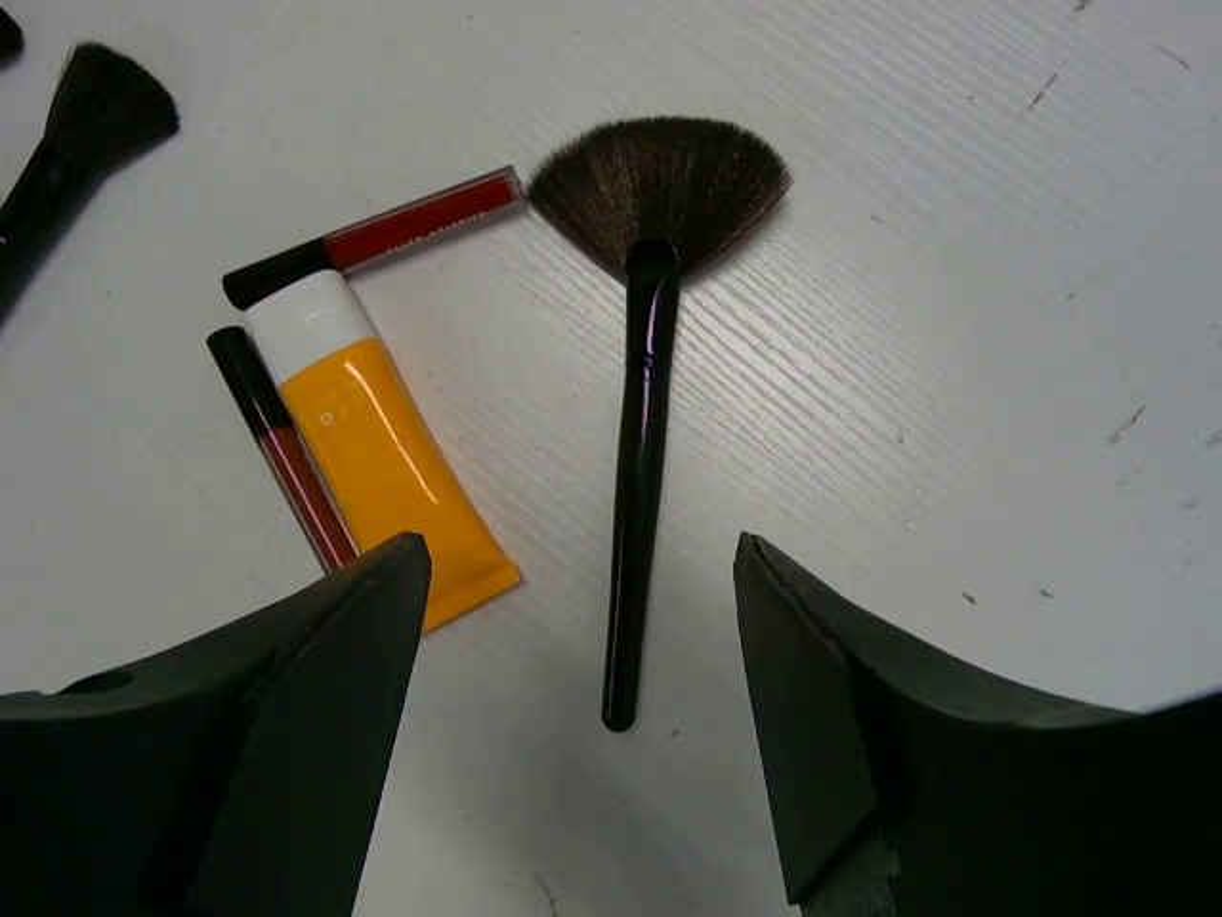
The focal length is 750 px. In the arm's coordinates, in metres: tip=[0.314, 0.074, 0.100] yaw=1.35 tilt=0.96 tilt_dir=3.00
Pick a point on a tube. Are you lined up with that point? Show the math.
Tube: pixel (388, 476)
Going straight down, the gripper lands at: (620, 541)
Gap right in the picture ≈ -0.072 m
Gap up in the picture ≈ 0.020 m
Picture right, in the arm's axes = (cos(yaw), sin(yaw)) = (cos(1.35), sin(1.35)) = (0.219, 0.976)
Picture up, in the arm's axes = (-sin(yaw), cos(yaw)) = (-0.976, 0.219)
Move = gap right × picture right + gap up × picture up = -0.072 × (0.219, 0.976) + 0.020 × (-0.976, 0.219) = (-0.035, -0.066) m
Target = tip + move = (0.314, 0.074) + (-0.035, -0.066) = (0.279, 0.008) m
Length of the move = √((-0.035)² + (-0.066)²) = 0.075 m
Lined up (within 0.02 m)? 0.075 ≥ 0.02, so no
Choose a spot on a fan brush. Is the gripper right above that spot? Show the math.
Fan brush: pixel (655, 195)
Going straight down, the gripper lands at: (620, 541)
Gap right in the picture ≈ 0.011 m
Gap up in the picture ≈ 0.104 m
Picture right, in the arm's axes = (cos(yaw), sin(yaw)) = (cos(1.35), sin(1.35)) = (0.219, 0.976)
Picture up, in the arm's axes = (-sin(yaw), cos(yaw)) = (-0.976, 0.219)
Move = gap right × picture right + gap up × picture up = 0.011 × (0.219, 0.976) + 0.104 × (-0.976, 0.219) = (-0.099, 0.034) m
Target = tip + move = (0.314, 0.074) + (-0.099, 0.034) = (0.215, 0.108) m
Length of the move = √((-0.099)² + 0.034²) = 0.105 m
Lined up (within 0.02 m)? 0.105 ≥ 0.02, so no
